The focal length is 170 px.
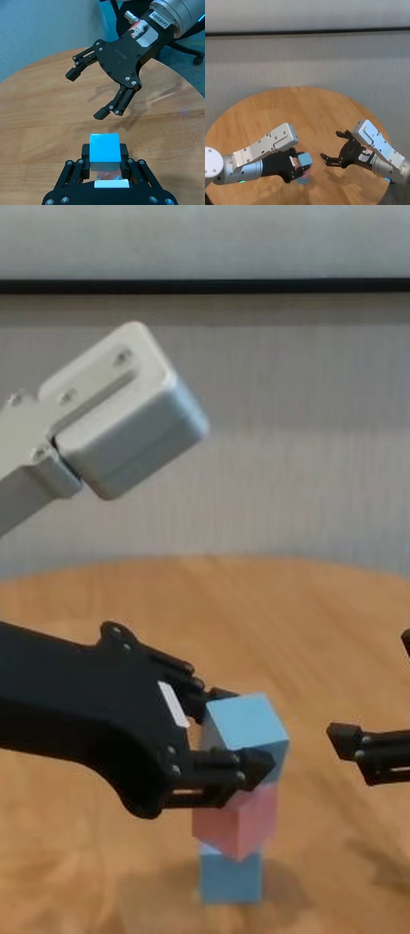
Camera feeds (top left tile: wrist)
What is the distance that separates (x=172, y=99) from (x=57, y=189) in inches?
9.64

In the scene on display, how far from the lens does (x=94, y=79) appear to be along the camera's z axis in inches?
14.68

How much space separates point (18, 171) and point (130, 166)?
245 millimetres

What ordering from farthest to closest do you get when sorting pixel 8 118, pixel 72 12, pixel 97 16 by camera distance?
pixel 97 16 > pixel 72 12 > pixel 8 118

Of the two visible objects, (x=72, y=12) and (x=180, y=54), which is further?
(x=180, y=54)

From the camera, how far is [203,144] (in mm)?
240

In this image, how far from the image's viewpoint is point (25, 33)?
0.602 metres

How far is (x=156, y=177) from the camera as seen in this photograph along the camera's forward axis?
23.2 cm

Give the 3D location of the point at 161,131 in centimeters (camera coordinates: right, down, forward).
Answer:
(9.2, 4.5, 26.6)

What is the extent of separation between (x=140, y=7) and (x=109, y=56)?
105.2 cm

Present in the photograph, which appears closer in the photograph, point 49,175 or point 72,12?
point 49,175

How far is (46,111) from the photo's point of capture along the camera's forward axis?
0.358m

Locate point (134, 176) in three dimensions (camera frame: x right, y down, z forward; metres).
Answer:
(0.025, 0.057, 0.130)

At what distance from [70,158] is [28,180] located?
0.082 meters

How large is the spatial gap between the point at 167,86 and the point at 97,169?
0.705 ft

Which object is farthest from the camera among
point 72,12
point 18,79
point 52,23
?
point 72,12

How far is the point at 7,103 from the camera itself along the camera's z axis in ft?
1.353

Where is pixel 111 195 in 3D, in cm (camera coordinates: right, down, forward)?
(0.6, 5.9, 10.7)

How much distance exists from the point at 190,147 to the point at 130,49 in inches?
6.33

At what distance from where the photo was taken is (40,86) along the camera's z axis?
1.352 feet

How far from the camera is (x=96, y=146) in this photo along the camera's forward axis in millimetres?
156

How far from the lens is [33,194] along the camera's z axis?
26.3 centimetres
